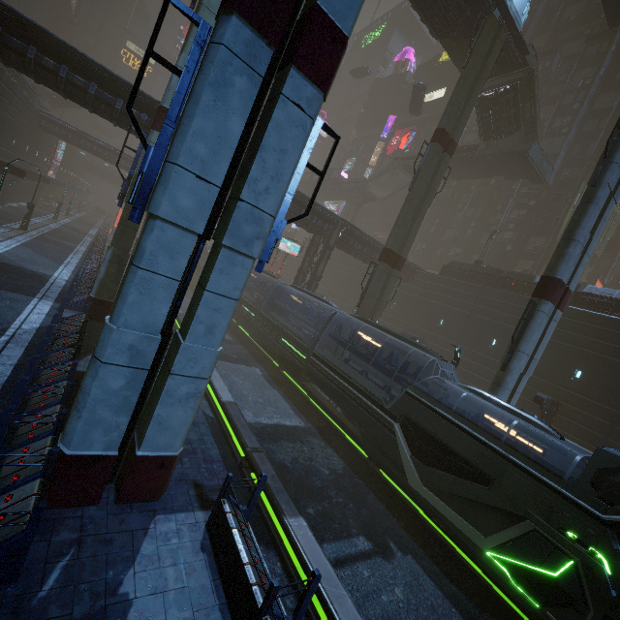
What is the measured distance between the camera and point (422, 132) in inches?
2165

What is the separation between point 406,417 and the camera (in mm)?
12469

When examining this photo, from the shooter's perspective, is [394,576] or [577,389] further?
[577,389]

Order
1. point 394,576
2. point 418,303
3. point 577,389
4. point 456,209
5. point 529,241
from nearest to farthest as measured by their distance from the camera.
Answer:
point 394,576, point 577,389, point 418,303, point 529,241, point 456,209

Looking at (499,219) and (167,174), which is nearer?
(167,174)

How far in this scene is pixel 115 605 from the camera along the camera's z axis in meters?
4.73

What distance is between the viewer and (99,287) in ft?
46.4

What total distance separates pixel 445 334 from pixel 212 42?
102 ft

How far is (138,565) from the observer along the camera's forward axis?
5395mm

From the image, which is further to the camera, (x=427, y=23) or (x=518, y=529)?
(x=427, y=23)

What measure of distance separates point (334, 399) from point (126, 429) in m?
10.9

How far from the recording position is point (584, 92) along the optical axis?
121 feet

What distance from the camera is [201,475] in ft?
26.4

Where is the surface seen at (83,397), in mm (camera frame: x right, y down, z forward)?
(-3988, 1546, 5465)

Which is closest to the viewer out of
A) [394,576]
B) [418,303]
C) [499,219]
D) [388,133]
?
[394,576]

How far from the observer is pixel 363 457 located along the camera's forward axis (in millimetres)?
14719

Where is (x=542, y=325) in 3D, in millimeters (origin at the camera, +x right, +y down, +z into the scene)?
(10657, 687, 14180)

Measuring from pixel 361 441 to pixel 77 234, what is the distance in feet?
134

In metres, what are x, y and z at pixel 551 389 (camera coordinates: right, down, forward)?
(18.14, 6.00, 23.27)

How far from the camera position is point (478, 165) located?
3650cm

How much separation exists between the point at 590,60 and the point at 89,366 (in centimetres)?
5801

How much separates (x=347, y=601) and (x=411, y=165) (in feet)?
153

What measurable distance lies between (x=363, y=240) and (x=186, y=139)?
26.5m
